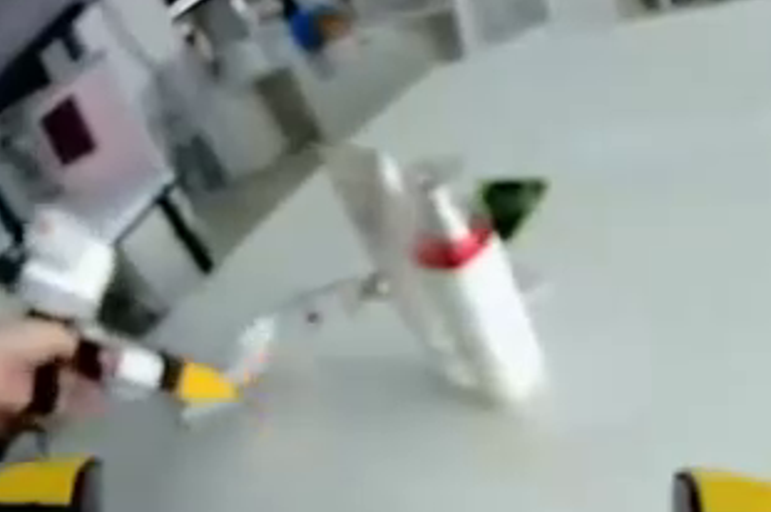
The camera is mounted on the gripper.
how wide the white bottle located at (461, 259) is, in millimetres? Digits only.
48
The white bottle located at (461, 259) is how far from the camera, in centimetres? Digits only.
27.5
